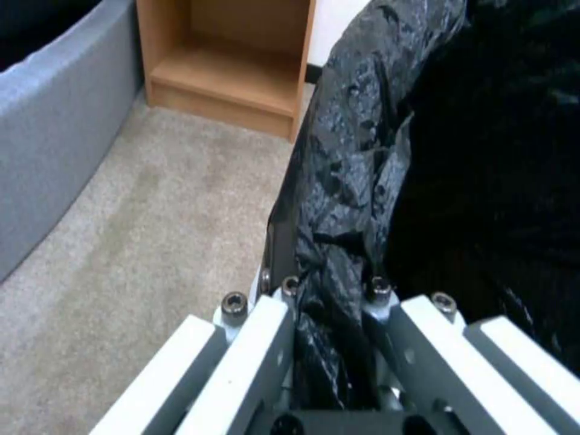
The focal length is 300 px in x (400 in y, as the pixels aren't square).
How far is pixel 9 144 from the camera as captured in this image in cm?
40.1

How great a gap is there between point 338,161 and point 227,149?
25.52 inches

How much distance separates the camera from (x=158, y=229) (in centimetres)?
54.3

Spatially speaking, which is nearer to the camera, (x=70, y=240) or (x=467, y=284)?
(x=467, y=284)

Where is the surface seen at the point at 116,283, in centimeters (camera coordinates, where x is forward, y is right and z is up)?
(46.5, -27.8, -8.0)

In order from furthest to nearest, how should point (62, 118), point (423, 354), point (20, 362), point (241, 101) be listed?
point (241, 101) > point (62, 118) > point (20, 362) > point (423, 354)

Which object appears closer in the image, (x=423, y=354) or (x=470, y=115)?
(x=423, y=354)

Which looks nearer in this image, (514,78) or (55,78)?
(514,78)

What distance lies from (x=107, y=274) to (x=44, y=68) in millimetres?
260

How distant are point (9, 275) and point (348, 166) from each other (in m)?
0.56

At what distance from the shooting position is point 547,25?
0.15m

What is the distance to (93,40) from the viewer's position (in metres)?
0.55

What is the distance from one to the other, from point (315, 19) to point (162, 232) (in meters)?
0.70

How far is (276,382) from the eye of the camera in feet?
0.28

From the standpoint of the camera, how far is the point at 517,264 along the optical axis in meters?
0.20

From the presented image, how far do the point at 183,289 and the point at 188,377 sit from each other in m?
0.44

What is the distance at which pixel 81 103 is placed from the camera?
0.53 meters

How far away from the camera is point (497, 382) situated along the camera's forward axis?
0.06 meters

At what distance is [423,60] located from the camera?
0.14 meters

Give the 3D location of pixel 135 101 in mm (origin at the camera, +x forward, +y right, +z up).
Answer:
(768, -409, 224)

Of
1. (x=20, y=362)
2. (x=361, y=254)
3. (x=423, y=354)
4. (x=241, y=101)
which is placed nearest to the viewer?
(x=423, y=354)

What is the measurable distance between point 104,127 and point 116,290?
0.980 ft

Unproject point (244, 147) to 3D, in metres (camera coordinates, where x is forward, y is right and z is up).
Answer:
(0.744, -0.118, 0.129)
